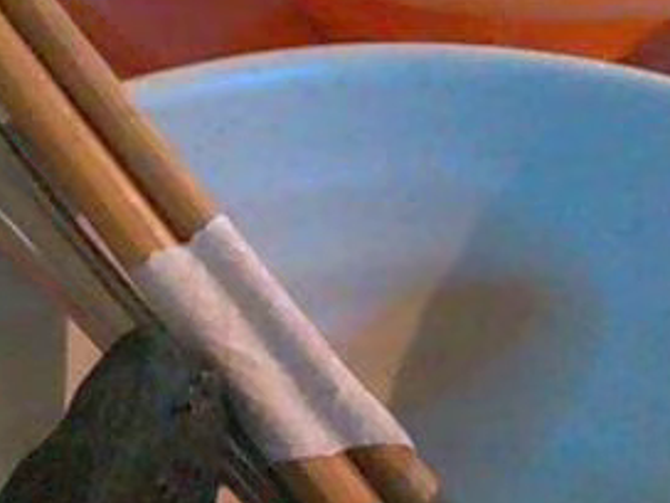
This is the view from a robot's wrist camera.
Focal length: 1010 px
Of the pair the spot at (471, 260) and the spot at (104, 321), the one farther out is the spot at (471, 260).
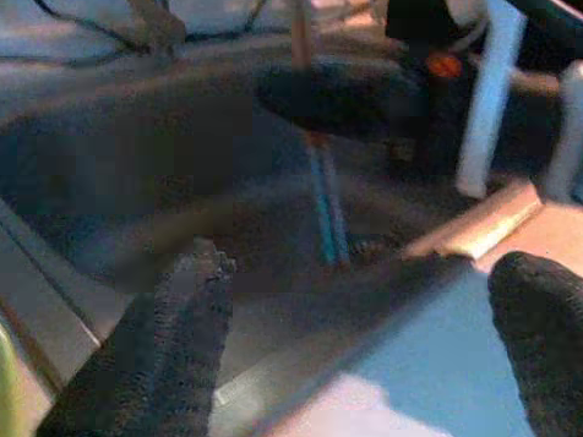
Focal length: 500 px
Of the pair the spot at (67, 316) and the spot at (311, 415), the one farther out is the spot at (67, 316).
